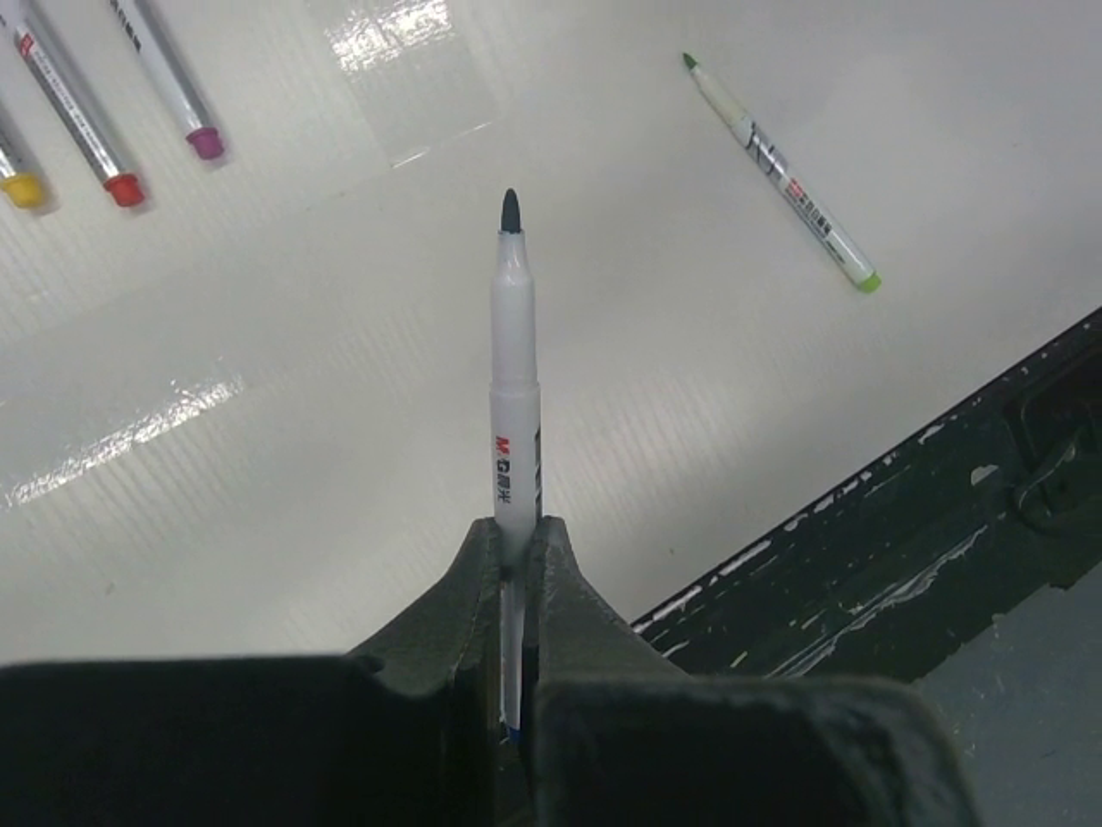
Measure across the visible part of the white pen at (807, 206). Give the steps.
Actual span ~ 13.5 cm
Endpoints: (684, 55), (875, 289)
Apparent span = sqrt((875 - 684)**2 + (289 - 55)**2) = 302 px
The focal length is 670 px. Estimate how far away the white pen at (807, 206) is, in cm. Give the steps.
Distance from the camera = focal length * actual span / apparent span = 670 * 13.5 / 302 = 30.0 cm
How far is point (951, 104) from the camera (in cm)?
32.1
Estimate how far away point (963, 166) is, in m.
0.33
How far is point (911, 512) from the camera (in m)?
0.33
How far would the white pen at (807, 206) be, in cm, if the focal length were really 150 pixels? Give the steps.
Distance from the camera = focal length * actual span / apparent span = 150 * 13.5 / 302 = 6.7 cm
